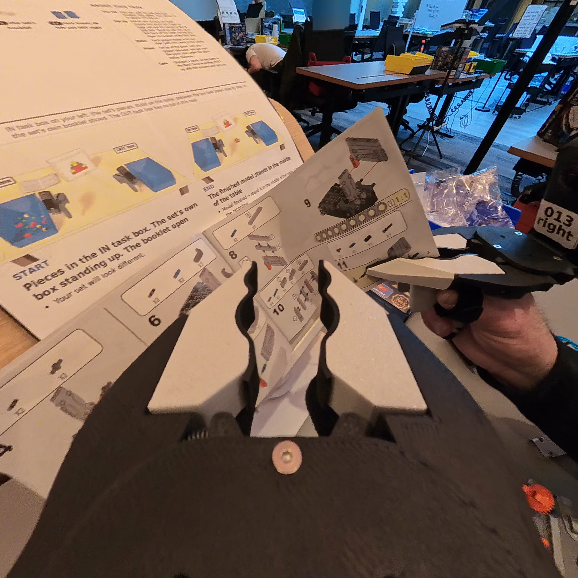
depth of the large printed sheet at <94, 94>
Report lengths in cm. Number only. Answer: 17.7
Could you estimate how far the point at <198, 333> is from the camera in cm? Number only. Answer: 8.4
Distance of the point at <385, 66> from the lens in cm? Number only. Answer: 219.4
The large printed sheet at <94, 94> to the point at <552, 70>, how far in cm? Number only. Answer: 634.9
I need to know which of the point at <66, 72> and the point at <389, 291> is farther from the camera. Answer: point at <389, 291>
In the actual world, the point at <389, 291> is how far from the point at <385, 66> in cm? Number only. Answer: 276.5
Any idea how far the point at <144, 104> is from the point at <400, 301> in cm? Number only. Answer: 41.7
Find the distance between the point at <400, 301> and the camera. Report lengths in cm. Number only. Answer: 41.9
